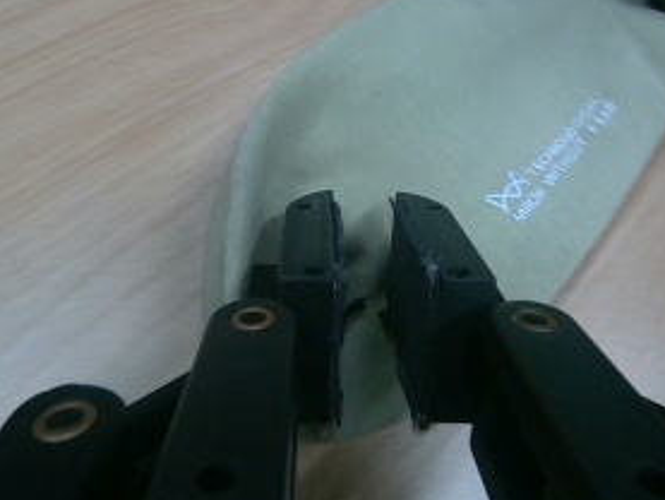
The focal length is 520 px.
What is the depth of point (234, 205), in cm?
10.0
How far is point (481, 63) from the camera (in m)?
0.13
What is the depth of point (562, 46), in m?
0.14
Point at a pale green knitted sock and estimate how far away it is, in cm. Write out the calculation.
Pixel: (493, 97)
Edge pixels: (354, 22), (585, 254)
Size in pixels = sqrt((585 - 354)**2 + (254 - 22)**2) = 327 px
Real size ~ 7.8 cm
Depth = focal length * real size / size in pixels = 520 * 7.8 / 327 = 12.4 cm
